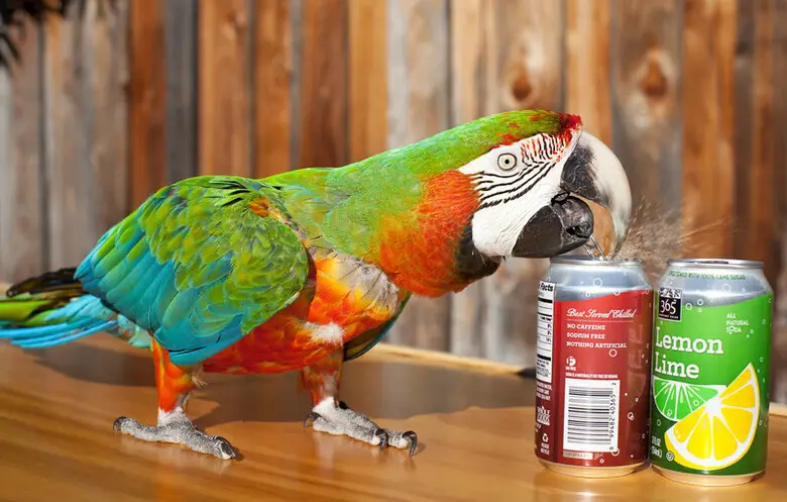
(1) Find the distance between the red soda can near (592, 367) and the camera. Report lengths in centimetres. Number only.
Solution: 72.3
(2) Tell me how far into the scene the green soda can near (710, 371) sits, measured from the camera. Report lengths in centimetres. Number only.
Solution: 71.0
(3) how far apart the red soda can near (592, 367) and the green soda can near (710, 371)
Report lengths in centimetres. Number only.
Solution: 6.4
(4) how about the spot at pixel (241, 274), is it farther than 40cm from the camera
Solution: yes
